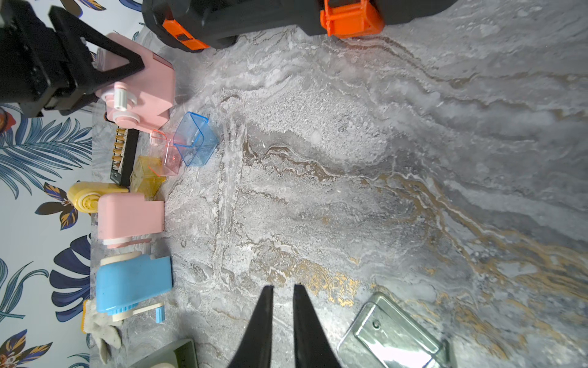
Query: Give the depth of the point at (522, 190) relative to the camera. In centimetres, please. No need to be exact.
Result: 12 centimetres
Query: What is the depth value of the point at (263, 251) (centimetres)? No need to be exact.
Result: 23 centimetres
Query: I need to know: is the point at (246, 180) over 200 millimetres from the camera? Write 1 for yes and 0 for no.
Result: 1
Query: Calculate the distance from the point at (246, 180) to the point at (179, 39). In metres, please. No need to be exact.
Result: 0.21 metres
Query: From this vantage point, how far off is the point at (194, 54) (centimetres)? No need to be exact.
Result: 34 centimetres
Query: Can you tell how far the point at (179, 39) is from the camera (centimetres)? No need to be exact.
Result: 28 centimetres
